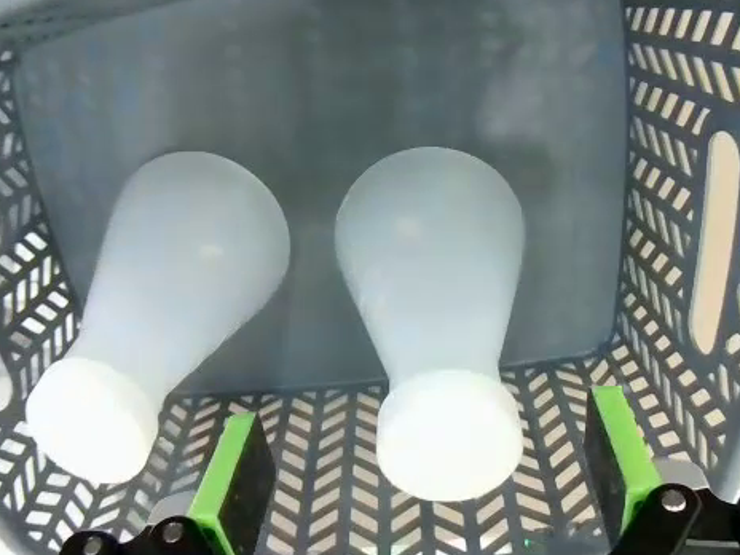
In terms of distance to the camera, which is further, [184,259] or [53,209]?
[53,209]

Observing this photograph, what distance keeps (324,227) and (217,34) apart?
0.099 meters

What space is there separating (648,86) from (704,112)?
0.149 feet

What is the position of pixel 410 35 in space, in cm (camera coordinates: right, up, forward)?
(1.7, 9.9, 22.3)

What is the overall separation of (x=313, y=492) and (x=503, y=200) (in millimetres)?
153

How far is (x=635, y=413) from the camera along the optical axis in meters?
0.250

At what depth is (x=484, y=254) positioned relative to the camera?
197 millimetres

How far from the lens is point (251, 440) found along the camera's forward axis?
13.3cm

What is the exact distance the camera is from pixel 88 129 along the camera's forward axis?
0.799ft

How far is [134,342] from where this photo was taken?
0.523 feet

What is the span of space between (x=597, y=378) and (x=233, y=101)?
223mm

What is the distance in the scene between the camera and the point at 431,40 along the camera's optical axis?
0.733ft

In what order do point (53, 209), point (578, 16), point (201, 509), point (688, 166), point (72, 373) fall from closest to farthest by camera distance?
point (201, 509)
point (72, 373)
point (688, 166)
point (578, 16)
point (53, 209)

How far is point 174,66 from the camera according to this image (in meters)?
0.230

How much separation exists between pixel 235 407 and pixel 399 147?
165mm

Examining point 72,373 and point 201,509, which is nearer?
point 201,509

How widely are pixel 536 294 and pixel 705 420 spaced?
0.109 m

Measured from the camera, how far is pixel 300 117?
240 millimetres

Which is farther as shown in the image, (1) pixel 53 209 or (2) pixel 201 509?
(1) pixel 53 209

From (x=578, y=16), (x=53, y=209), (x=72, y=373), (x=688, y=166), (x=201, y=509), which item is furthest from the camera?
(x=53, y=209)

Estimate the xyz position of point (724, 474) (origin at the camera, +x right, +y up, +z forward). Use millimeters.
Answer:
(129, -73, 176)

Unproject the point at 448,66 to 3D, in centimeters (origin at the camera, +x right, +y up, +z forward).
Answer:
(3.3, 8.8, 22.8)

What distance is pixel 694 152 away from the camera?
18.3 cm
